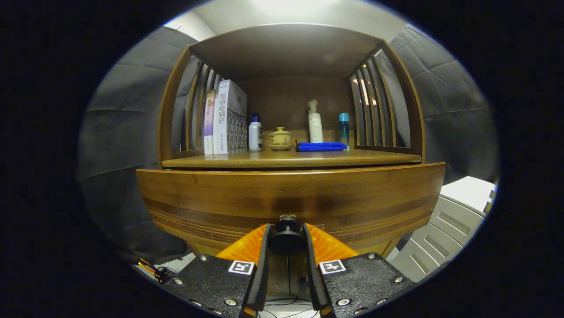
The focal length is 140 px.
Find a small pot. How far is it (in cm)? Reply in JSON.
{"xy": [280, 137], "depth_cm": 51.3}
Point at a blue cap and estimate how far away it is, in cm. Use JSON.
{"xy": [255, 118], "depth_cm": 48.7}
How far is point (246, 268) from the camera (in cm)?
6.4
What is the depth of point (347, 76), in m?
0.485
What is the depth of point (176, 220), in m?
0.175
